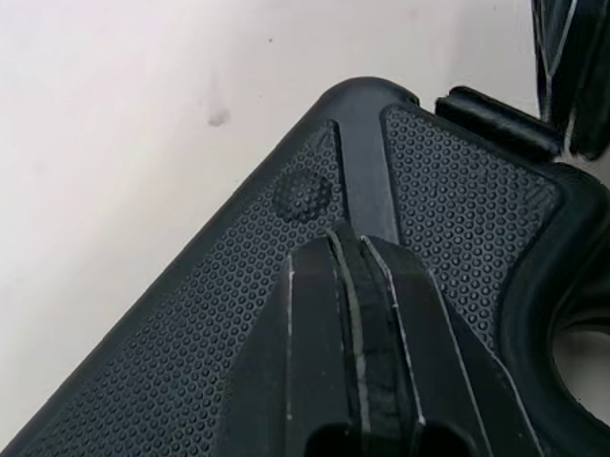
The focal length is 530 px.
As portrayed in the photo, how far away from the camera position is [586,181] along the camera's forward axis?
0.336ft

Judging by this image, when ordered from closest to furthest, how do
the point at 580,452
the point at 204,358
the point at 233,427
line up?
the point at 233,427
the point at 580,452
the point at 204,358

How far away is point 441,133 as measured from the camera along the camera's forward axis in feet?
0.38

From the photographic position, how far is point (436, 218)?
106 millimetres

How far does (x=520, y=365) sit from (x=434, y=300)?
3.1cm

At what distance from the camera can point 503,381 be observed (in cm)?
6.2

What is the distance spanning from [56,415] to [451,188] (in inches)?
3.88

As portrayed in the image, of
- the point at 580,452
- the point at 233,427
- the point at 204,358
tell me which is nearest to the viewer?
the point at 233,427

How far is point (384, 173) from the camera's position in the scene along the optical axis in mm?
114

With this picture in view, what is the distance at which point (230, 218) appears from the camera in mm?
124

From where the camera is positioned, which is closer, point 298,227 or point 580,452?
point 580,452

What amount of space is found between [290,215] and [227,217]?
0.02m

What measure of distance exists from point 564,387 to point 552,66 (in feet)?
0.23

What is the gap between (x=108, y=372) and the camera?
11.7 centimetres

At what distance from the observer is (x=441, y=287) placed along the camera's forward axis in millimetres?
98

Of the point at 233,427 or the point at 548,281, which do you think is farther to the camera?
the point at 548,281

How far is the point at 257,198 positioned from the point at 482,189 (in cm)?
5.0

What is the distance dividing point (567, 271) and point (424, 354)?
51mm

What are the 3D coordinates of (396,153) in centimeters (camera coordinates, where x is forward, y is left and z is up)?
(11.6, -2.0, 1.6)

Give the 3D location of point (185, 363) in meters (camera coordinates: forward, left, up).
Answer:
(0.111, 0.025, -0.028)

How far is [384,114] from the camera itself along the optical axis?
0.399 ft

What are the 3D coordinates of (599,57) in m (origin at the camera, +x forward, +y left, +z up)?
(0.108, -0.060, 0.035)

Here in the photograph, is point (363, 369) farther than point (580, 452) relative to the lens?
No
